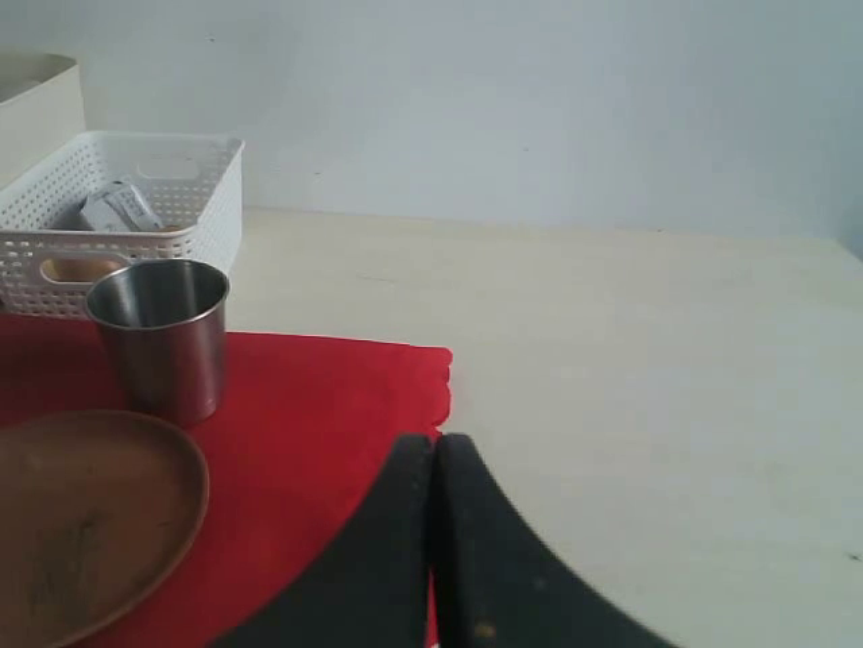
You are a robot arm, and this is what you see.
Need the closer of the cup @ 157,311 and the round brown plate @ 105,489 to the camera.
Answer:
The round brown plate
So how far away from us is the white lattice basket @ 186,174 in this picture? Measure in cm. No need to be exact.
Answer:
63 centimetres
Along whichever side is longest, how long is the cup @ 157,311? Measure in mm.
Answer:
93 millimetres
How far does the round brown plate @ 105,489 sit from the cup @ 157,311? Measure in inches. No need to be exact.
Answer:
5 inches
